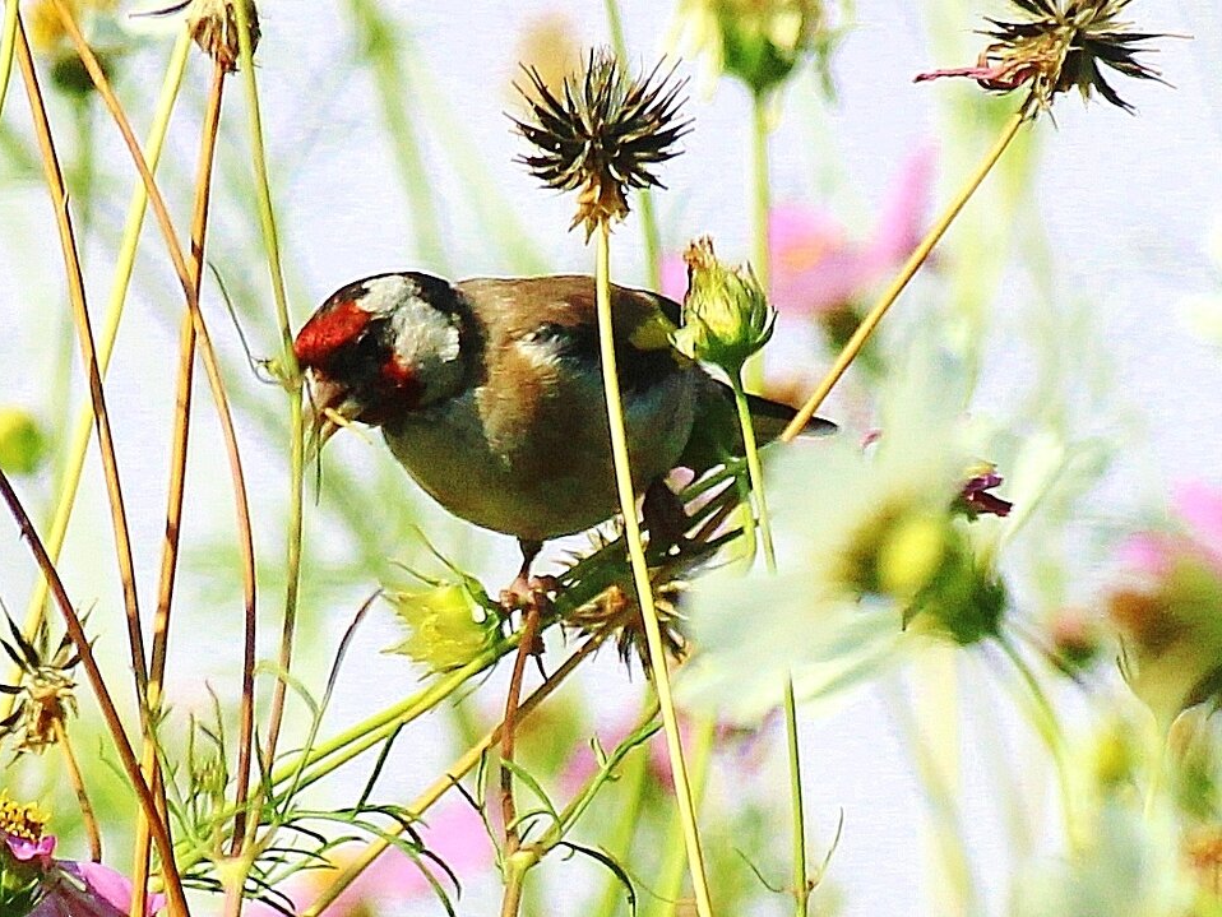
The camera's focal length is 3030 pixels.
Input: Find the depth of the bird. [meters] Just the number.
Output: 0.634
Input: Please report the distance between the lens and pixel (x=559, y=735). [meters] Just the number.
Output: 0.554
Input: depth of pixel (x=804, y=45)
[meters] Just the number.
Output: 0.448
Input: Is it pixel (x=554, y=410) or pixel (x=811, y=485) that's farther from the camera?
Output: pixel (x=554, y=410)
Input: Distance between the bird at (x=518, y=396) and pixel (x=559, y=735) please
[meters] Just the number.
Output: 0.102
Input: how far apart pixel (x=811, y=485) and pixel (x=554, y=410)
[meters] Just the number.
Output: 0.294
